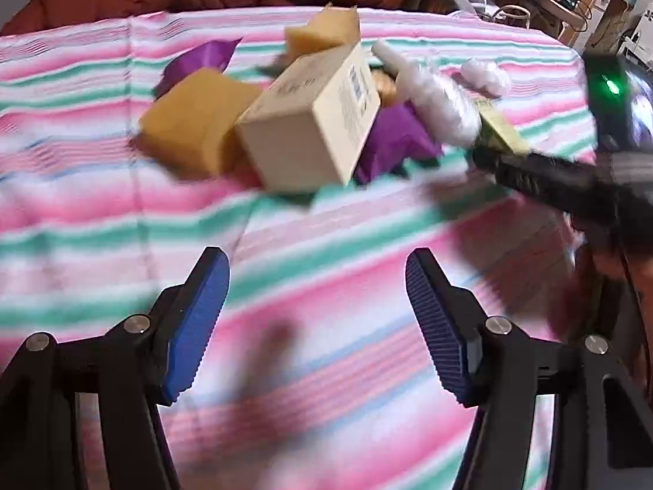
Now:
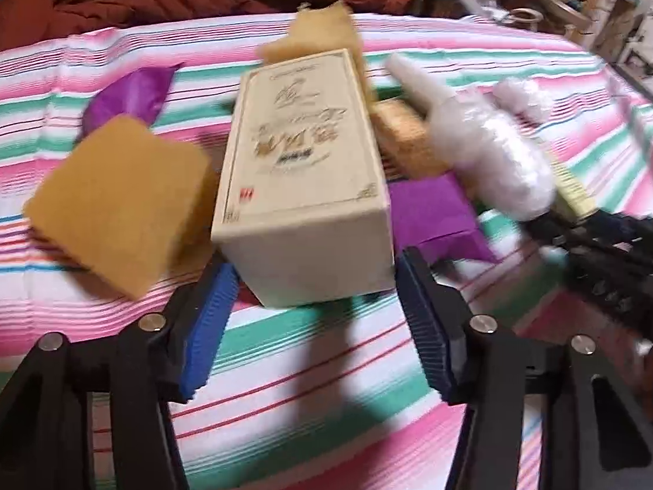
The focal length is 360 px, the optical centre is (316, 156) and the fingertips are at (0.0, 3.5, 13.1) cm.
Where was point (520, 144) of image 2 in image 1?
[455, 92]
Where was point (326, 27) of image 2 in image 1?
[339, 21]
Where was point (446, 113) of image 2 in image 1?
[407, 75]
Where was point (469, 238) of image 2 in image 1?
[417, 142]
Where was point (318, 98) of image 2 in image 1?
[330, 68]
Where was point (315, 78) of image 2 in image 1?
[328, 56]
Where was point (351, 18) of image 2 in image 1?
[357, 14]
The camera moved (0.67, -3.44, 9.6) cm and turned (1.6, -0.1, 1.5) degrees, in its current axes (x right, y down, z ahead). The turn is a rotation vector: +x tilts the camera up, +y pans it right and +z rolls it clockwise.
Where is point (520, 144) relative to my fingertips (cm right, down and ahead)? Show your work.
Same point in image 1: (455, 92)
Lens distortion: too large to triangulate
Depth ≈ 15.2 cm
Right of the camera ≈ 9.7 cm
Down from the camera ≈ -0.6 cm
From the fingertips = (right, down, depth) - fingertips = (9.7, -0.6, 15.2) - (0.0, 3.5, 13.1) = (9.7, -4.1, 2.1) cm
Between the fingers? no
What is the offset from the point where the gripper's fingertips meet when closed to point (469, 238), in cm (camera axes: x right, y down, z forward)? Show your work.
Same point in image 1: (417, 142)
Lens distortion: noticeable, but triangulation still works here
With the camera's turn undone = (417, 142) rotated by (-1.6, 0.1, -1.5) degrees = (417, 149)
Disparity in y = 149 - 238 = -89 px
Pixels from centre = 149 - 156 = -7 px
Depth = (focal length * move down - pixels from centre * move ahead) / disparity = (360 * (-3.44) - (-7) * 9.6) / (-89) = (-1238.4 - (-67.2)) / (-89) = -1171.2 / (-89) = 13.2 cm
Right of the camera ≈ 6.1 cm
Down from the camera ≈ 3.2 cm
From the fingertips = (right, down, depth) - fingertips = (6.1, 3.2, 13.2) - (0.0, 3.5, 13.1) = (6.1, -0.3, 0.1) cm
Between the fingers? no
